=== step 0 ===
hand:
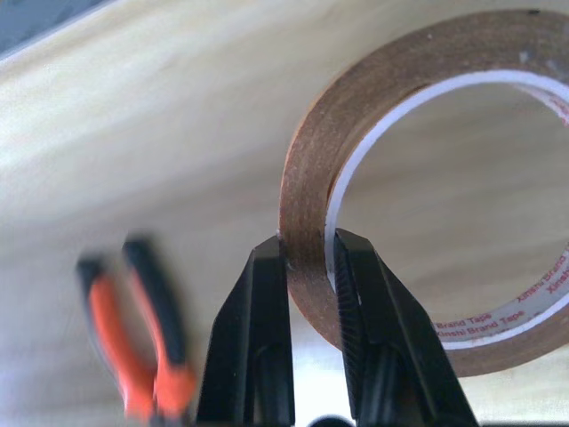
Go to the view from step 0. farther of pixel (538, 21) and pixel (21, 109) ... Pixel (21, 109).
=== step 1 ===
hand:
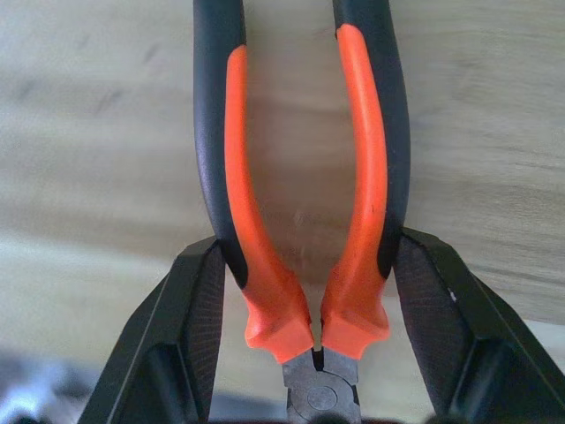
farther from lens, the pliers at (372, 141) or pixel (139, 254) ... Pixel (139, 254).
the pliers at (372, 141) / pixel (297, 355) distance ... 6.3 centimeters.
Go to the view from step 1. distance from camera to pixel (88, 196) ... 11.3 centimeters.
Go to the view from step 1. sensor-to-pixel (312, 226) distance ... 10.6 centimeters.
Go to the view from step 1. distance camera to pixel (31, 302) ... 12.7 centimeters.
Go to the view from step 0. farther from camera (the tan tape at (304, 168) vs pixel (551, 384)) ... Pixel (551, 384).
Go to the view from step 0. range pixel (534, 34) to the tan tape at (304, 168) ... 6.2 centimeters.
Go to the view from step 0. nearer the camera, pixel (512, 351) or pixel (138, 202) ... Pixel (512, 351).
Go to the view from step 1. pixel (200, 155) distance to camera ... 8.5 centimeters.
